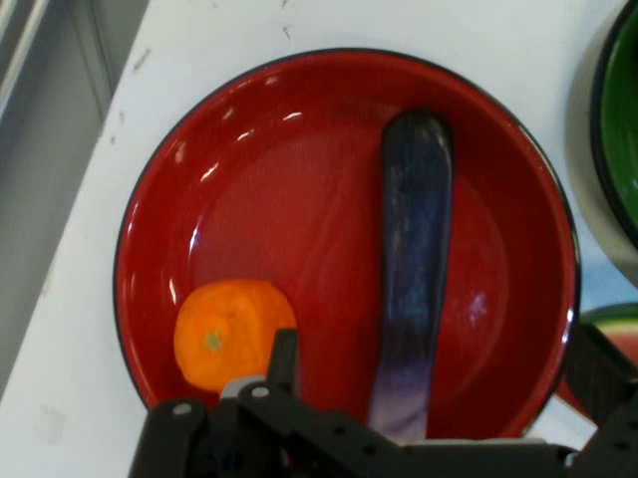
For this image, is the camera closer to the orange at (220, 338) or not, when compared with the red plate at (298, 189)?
yes
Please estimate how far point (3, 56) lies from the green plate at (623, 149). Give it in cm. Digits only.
45.4
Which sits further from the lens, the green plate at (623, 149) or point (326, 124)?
point (326, 124)
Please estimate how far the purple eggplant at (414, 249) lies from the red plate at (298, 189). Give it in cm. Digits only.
9.0
